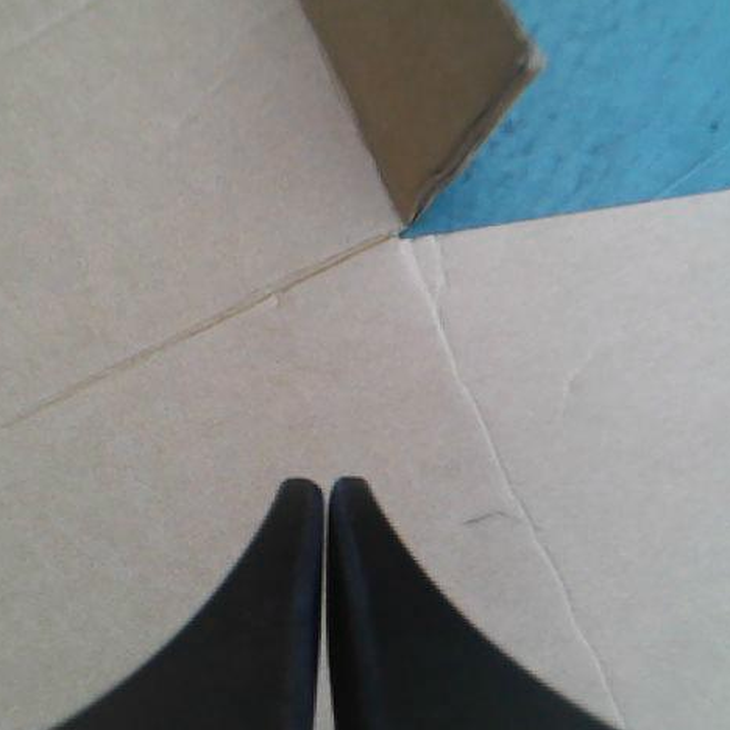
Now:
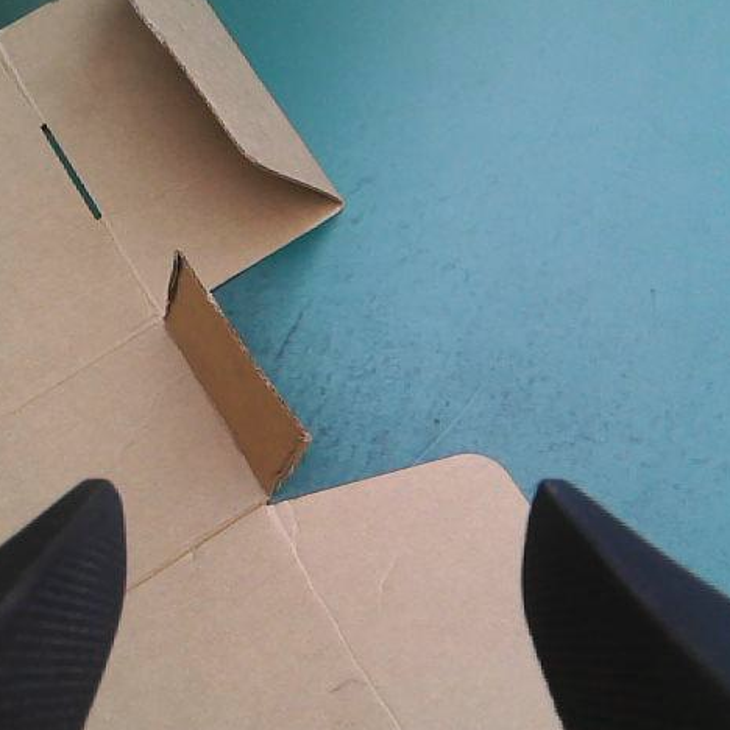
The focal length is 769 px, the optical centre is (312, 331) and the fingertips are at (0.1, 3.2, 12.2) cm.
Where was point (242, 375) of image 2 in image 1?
out of view
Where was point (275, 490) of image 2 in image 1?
[418, 213]
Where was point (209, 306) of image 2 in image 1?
out of view
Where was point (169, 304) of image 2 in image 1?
out of view
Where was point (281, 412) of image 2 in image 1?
[489, 8]
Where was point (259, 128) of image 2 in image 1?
out of view
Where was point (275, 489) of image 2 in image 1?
[420, 209]
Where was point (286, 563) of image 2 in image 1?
[419, 331]
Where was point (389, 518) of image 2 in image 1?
[599, 282]
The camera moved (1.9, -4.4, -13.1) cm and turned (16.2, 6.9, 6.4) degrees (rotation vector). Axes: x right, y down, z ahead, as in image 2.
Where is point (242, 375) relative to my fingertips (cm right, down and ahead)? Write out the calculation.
Same point in image 1: out of view, so can't triangulate
Depth ≈ 29.9 cm
Right of the camera = (x − centre x) × depth ÷ focal length = (242 − 312) × 29.9 ÷ 769 = -2.7 cm
Down from the camera = (y − centre y) × depth ÷ focal length = (375 − 331) × 29.9 ÷ 769 = 1.7 cm
From the fingertips = (right, down, depth) − fingertips = (-2.7, 1.7, 29.9) − (0.1, 3.2, 12.2) = (-2.8, -1.5, 17.7) cm
Between the fingers? no
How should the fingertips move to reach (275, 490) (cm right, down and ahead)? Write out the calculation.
Same point in image 1: (418, 213)
Lens distortion: small
Without the rotation = (418, 213) rotated by (-16.2, -6.9, -6.4) degrees = (323, 426)
Parallax in y = 426 − 490 = -64 px
Pixels from centre = 426 − 331 = 95 px
Depth = (focal length × move down − pixels from centre × move ahead) ÷ parallax = (769 × (-4.4) − 95 × (-13.1)) ÷ (-64) = (-3383.6 − (-1244.5)) ÷ (-64) = -2139.1 ÷ (-64) = 33.4 cm
Right of the camera = (x − centre x) × depth ÷ focal length = (275 − 312) × 33.4 ÷ 769 = -1.6 cm
Down from the camera = (y − centre y) × depth ÷ focal length = (490 − 331) × 33.4 ÷ 769 = 6.9 cm
From the fingertips = (right, down, depth) − fingertips = (-1.6, 6.9, 33.4) − (0.1, 3.2, 12.2) = (-1.7, 3.7, 21.2) cm
Between the fingers? no
